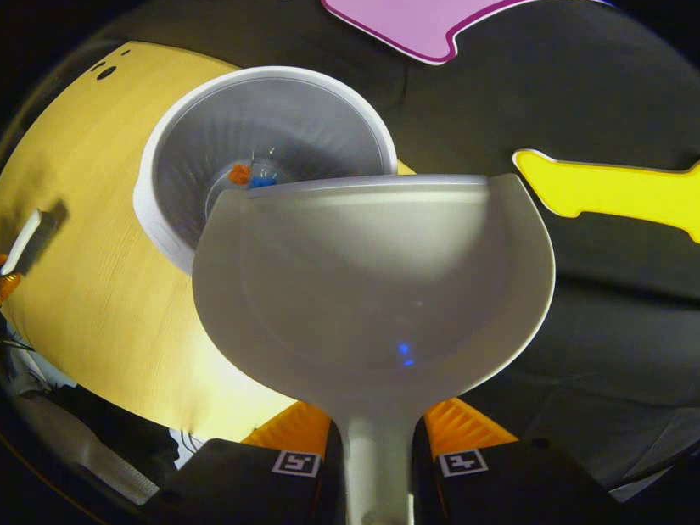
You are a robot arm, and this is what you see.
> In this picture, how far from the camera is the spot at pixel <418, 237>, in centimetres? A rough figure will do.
Approximately 17 cm.
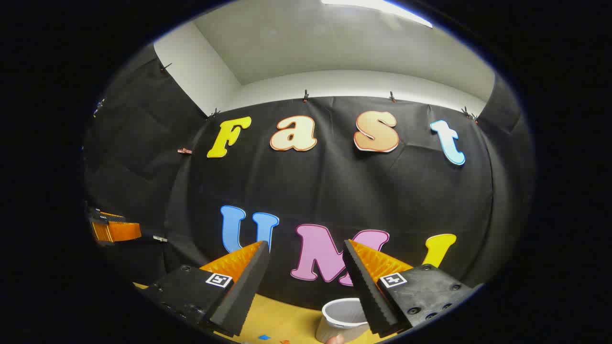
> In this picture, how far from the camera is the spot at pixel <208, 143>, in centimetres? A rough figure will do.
Approximately 90 cm.
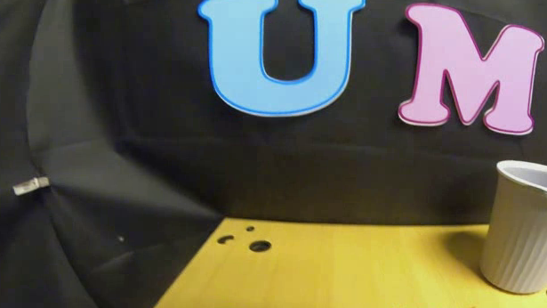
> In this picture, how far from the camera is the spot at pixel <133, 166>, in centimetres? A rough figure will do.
Approximately 64 cm.
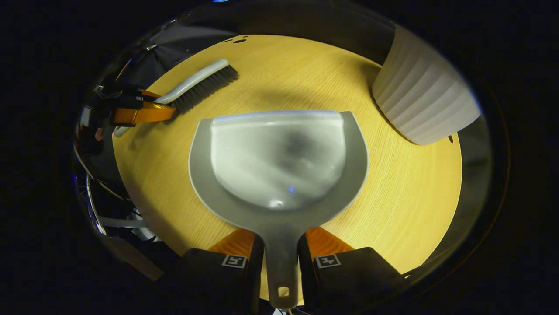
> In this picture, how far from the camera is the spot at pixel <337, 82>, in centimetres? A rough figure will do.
Approximately 23 cm.
